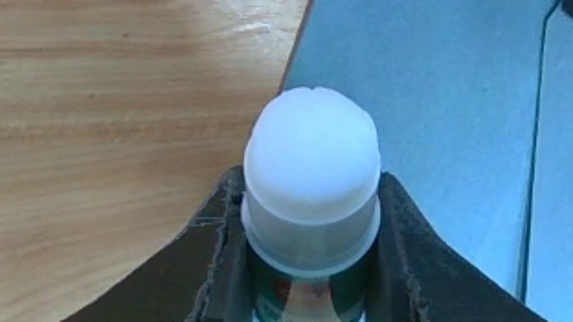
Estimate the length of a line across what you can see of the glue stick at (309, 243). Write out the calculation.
Physical span ≈ 1.6 cm
Edge pixels: (250, 243), (371, 243)
Span in the image = 371 - 250 = 121 px
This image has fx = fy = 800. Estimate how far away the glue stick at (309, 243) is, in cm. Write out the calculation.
Depth = focal length * physical span / span in the image = 800 * 1.6 / 121 = 10.6 cm
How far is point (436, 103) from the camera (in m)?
0.162
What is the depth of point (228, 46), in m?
0.143
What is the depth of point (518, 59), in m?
0.165
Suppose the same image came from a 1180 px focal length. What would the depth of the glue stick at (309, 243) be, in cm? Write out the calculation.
Depth = focal length * physical span / span in the image = 1180 * 1.6 / 121 = 15.6 cm
